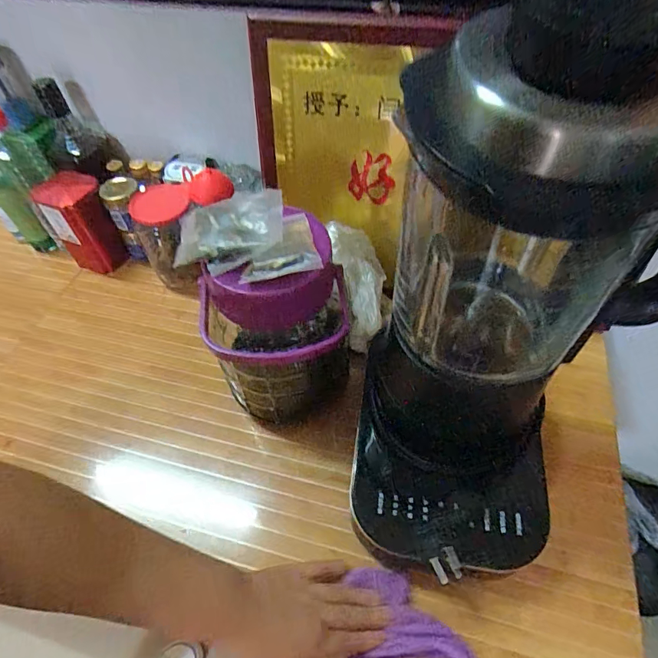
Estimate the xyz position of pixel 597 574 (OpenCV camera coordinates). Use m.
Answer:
(0.271, 0.248, 0.440)

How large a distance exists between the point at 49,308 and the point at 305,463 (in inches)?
19.37

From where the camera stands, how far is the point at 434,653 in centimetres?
39.0

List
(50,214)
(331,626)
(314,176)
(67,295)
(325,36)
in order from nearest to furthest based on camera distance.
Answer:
(331,626) < (325,36) < (314,176) < (50,214) < (67,295)

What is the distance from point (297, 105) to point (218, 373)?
356 millimetres

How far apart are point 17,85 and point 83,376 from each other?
0.432 m

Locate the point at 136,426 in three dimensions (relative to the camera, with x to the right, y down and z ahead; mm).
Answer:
(-251, 127, 567)

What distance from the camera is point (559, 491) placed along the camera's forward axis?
0.495 m

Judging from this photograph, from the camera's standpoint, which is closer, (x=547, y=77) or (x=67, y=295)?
(x=547, y=77)

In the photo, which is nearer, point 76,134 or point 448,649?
point 448,649

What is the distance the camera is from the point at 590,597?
1.409 feet

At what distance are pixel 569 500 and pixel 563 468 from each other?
0.036 metres

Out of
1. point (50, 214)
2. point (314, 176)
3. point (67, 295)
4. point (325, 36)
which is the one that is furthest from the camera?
point (67, 295)

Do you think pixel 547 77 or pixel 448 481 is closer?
pixel 448 481

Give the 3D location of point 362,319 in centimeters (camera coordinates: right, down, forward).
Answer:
(4.1, -1.2, 53.4)

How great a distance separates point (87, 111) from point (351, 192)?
48.4 cm

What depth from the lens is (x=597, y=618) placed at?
42.0 cm

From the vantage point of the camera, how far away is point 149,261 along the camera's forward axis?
28.21 inches

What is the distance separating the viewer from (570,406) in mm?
555

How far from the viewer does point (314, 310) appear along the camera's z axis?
17.09 inches

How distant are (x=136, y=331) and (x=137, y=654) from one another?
0.829 meters

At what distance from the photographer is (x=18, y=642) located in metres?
1.043

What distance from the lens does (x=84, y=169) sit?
0.685 m
